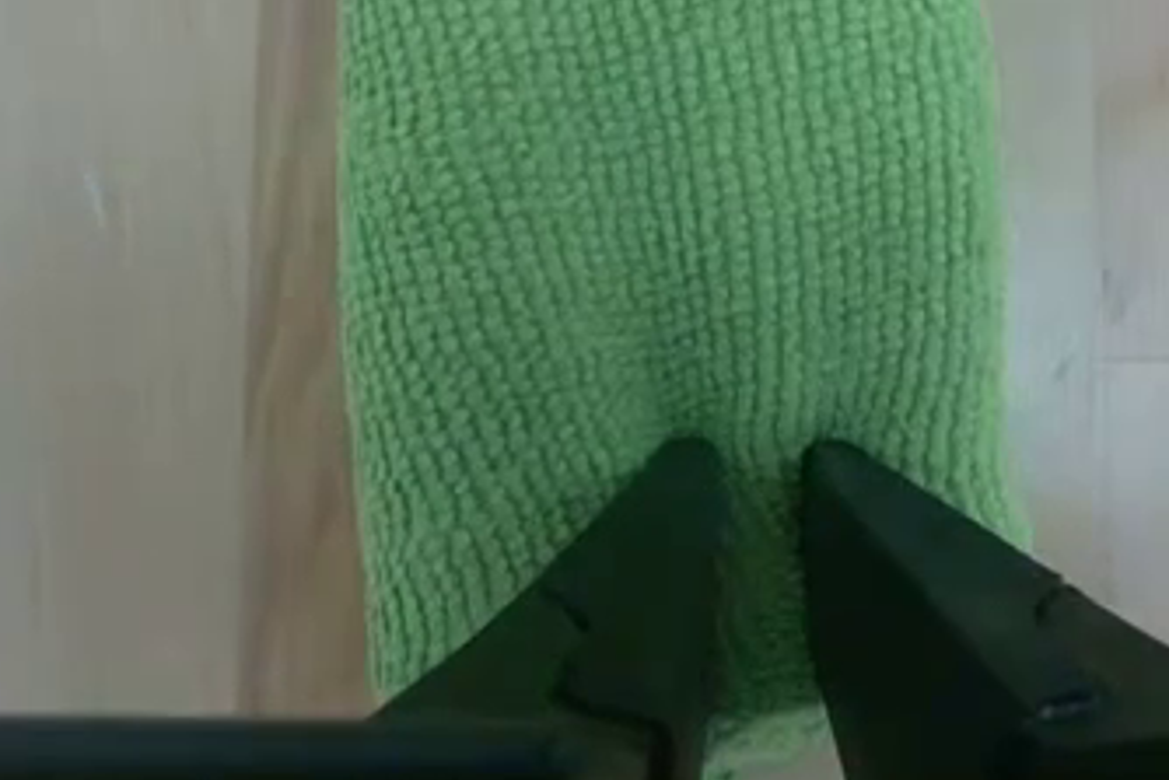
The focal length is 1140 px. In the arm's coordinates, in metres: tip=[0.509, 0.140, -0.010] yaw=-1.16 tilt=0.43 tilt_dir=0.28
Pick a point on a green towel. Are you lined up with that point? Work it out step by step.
Green towel: pixel (670, 229)
Where the gripper would land: (757, 481)
Gap right in the image ≈ -0.009 m
Gap up in the image ≈ 0.024 m
Image right, in the arm's axes = (cos(yaw), sin(yaw)) = (cos(-1.16), sin(-1.16)) = (0.399, -0.917)
Image up, in the arm's axes = (-sin(yaw), cos(yaw)) = (0.917, 0.399)
Move = gap right * image right + gap up * image up = -0.009 * (0.399, -0.917) + 0.024 * (0.917, 0.399) = (0.018, 0.018) m
Goal = tip + move = (0.509, 0.140) + (0.018, 0.018) = (0.527, 0.158) m
Distance to move = sqrt(0.018^2 + 0.018^2) = 0.025 m
Lined up (within 0.02 m)? 0.025 >= 0.02, so no
